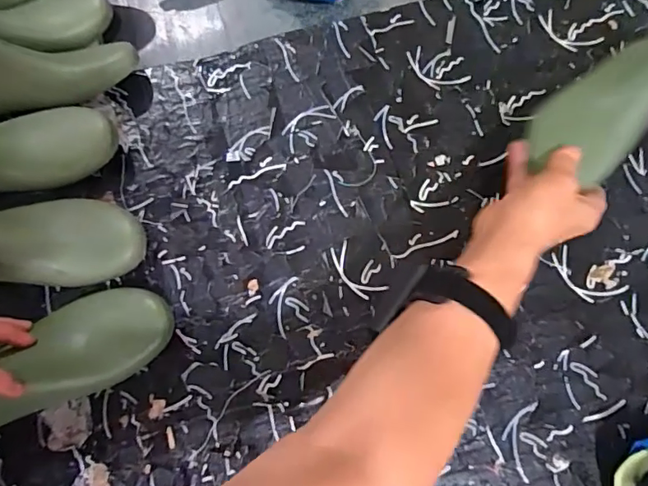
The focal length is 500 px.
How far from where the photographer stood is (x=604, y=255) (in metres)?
0.482

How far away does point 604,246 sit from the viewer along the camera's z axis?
483 mm

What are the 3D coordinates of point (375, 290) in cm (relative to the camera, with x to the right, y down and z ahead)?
(4.7, 4.3, 47.0)

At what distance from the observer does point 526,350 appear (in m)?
0.457

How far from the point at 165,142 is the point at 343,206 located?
0.636ft

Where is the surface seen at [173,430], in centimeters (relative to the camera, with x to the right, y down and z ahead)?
(-13.0, 15.9, 43.8)

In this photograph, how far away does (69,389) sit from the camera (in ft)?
1.363

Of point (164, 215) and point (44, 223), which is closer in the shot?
point (44, 223)

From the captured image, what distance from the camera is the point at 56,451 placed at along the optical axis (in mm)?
434

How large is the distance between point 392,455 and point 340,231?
251 mm

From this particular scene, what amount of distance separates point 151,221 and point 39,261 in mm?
102

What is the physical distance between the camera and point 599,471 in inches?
17.14

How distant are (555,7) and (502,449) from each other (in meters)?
0.462

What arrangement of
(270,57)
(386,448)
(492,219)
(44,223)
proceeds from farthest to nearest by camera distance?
(270,57), (44,223), (492,219), (386,448)

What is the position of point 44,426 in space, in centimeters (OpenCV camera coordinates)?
(-24.1, 15.7, 43.8)

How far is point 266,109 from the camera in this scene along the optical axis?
51.4cm

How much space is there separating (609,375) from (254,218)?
34.7cm

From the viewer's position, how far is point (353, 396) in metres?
0.300

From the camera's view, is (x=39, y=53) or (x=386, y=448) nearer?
(x=386, y=448)

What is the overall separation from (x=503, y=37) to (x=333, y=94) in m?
0.203

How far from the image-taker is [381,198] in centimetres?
49.2

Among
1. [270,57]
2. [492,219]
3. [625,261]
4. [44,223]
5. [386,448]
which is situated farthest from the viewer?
[270,57]
